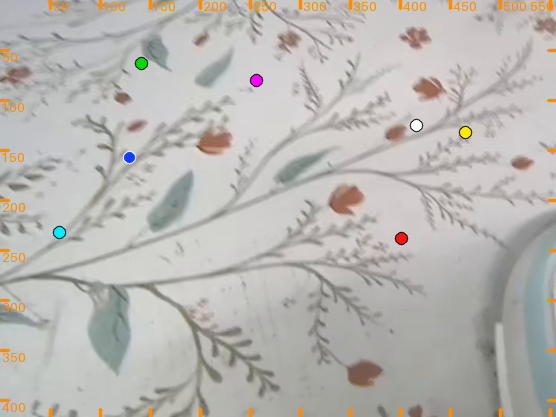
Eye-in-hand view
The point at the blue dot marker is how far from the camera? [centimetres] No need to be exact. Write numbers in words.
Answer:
Thirty centimetres.
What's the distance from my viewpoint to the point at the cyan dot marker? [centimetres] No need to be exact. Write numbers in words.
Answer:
Twenty-nine centimetres.
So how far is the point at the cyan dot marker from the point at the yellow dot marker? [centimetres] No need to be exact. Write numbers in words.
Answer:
Eighteen centimetres.
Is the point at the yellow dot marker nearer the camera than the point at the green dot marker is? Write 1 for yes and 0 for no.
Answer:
1
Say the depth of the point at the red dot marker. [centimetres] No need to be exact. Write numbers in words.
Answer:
Twenty-four centimetres.
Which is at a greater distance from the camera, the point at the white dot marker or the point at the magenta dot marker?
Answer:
The point at the magenta dot marker.
